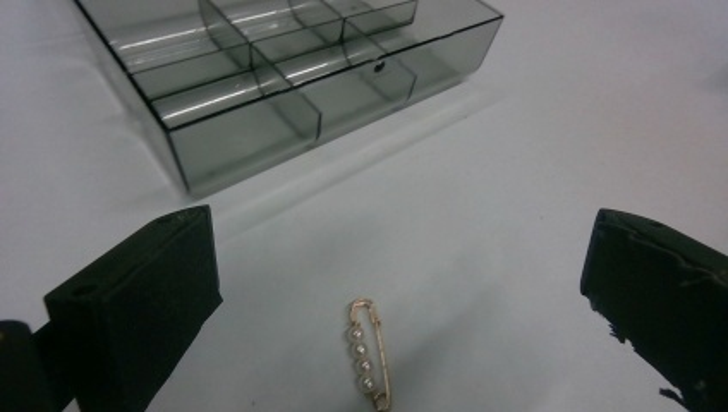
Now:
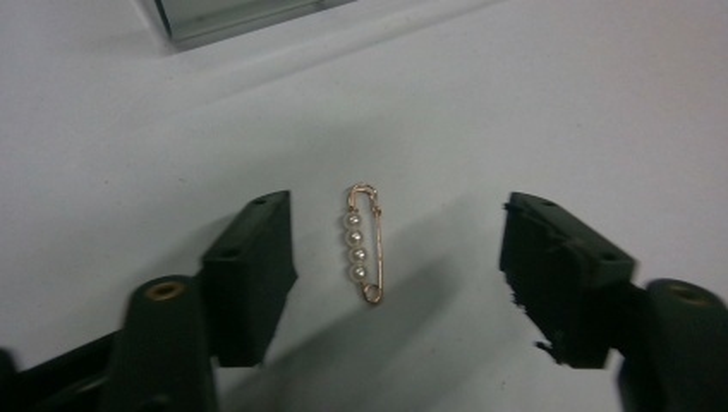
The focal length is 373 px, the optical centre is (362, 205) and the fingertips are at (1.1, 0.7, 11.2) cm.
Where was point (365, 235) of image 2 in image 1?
[369, 346]
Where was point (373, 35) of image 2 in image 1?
[355, 164]
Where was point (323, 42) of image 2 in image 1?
[314, 176]
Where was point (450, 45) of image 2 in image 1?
[422, 164]
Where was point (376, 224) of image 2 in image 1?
[377, 334]
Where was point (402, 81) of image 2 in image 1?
[385, 201]
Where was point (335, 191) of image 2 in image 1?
[337, 308]
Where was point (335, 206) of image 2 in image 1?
[339, 322]
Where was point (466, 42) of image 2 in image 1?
[434, 159]
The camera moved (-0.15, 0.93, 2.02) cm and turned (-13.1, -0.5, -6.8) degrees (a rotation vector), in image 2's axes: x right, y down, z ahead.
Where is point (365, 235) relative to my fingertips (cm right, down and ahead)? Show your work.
Match in image 1: (369, 346)
Lens distortion: small
Without the rotation = (369, 346) rotated by (13.1, 0.5, 6.8) degrees = (361, 255)
Parallax in y = 255 - 235 = 20 px
Pixels from centre = 255 - 205 = 50 px
Depth = (focal length · move down - pixels from centre · move ahead) / parallax = (373 · 0.93 - 50 · 2.02) / 20 = (346.89 - 101) / 20 = 245.89 / 20 = 12.3 cm
Right of the camera = (x - centre x) · depth / focal length = (365 - 362) · 12.3 / 373 = 0.1 cm
Down from the camera = (y - centre y) · depth / focal length = (235 - 205) · 12.3 / 373 = 1.0 cm
Offset = (right, down, depth) - fingertips = (0.1, 1.0, 12.3) - (1.1, 0.7, 11.2) = (-1.0, 0.3, 1.1) cm
Would closing now pinch that exact spot? maybe
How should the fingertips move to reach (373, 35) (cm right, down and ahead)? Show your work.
Match in image 1: (355, 164)
Lens distortion: small
Without the rotation = (355, 164) rotated by (13.1, 0.5, 6.8) degrees = (368, 74)
Parallax in y = 74 - 35 = 39 px
Pixels from centre = 74 - 205 = -131 px
Depth = (focal length · move down - pixels from centre · move ahead) / parallax = (373 · 0.93 - (-131) · 2.02) / 39 = (346.89 - (-264.62)) / 39 = 611.51 / 39 = 15.7 cm
Right of the camera = (x - centre x) · depth / focal length = (373 - 362) · 15.7 / 373 = 0.5 cm
Down from the camera = (y - centre y) · depth / focal length = (35 - 205) · 15.7 / 373 = -7.2 cm
Offset = (right, down, depth) - fingertips = (0.5, -7.2, 15.7) - (1.1, 0.7, 11.2) = (-0.6, -7.9, 4.5) cm
Would closing now pinch that exact spot? no
